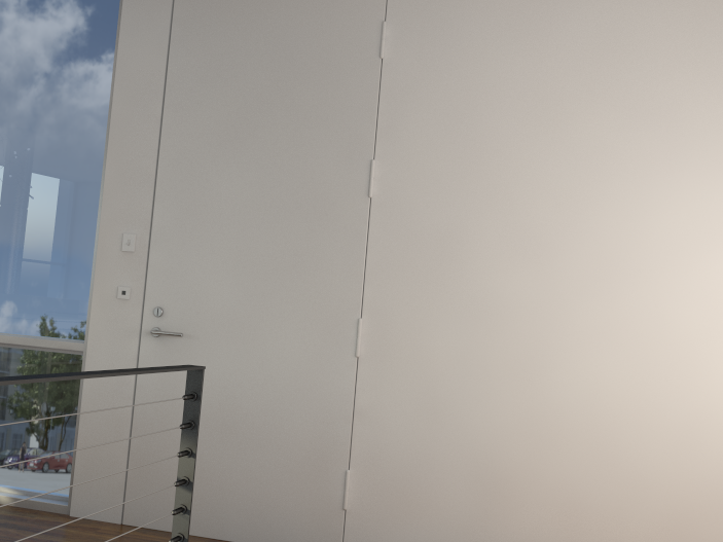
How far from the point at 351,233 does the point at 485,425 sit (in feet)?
2.79

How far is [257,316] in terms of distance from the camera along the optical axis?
3.47 metres

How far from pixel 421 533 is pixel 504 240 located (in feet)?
3.56

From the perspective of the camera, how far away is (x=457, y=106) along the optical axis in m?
3.36

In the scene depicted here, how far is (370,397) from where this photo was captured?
3355mm

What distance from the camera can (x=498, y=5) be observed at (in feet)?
11.0

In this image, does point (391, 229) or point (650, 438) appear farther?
point (391, 229)

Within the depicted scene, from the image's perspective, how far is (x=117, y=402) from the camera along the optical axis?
359cm

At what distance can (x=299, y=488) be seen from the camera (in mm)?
3387

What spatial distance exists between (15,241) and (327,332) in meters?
1.45

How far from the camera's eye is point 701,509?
3073 millimetres

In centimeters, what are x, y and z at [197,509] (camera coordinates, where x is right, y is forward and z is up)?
(-62, 347, -91)

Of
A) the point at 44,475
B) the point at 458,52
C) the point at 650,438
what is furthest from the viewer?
the point at 44,475

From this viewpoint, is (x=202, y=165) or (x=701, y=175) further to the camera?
(x=202, y=165)

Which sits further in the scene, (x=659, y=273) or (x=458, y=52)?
(x=458, y=52)

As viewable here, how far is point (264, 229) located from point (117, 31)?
1.08 m

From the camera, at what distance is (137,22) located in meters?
3.69

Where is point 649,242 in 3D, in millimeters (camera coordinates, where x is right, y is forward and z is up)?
(989, 3170, 100)

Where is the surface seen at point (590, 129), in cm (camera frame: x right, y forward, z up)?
(81, 324, 50)

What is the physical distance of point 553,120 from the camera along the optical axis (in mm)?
3275

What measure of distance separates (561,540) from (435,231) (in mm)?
1155

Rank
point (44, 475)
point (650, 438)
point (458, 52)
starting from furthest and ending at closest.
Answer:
point (44, 475)
point (458, 52)
point (650, 438)

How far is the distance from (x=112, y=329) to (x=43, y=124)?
3.14ft
